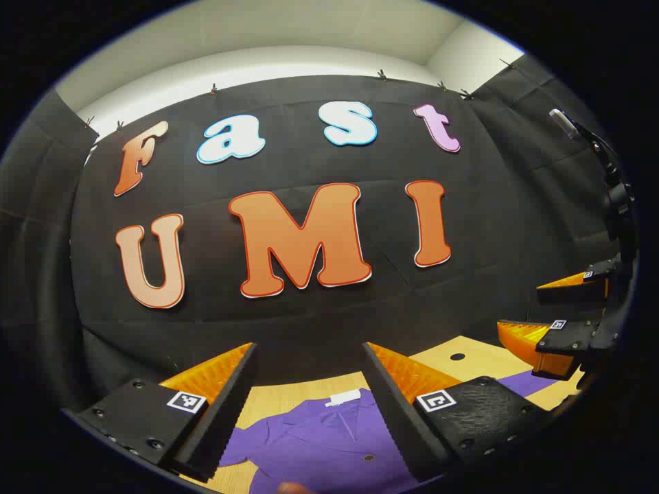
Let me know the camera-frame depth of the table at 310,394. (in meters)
0.566 m from the camera.
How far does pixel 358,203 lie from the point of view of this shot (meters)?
Estimated at 0.671 m.
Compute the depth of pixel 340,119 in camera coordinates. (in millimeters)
694 mm or so.
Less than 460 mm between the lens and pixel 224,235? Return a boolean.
false
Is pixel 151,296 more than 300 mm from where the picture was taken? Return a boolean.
true
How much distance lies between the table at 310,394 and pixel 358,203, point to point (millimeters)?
roughly 726 mm
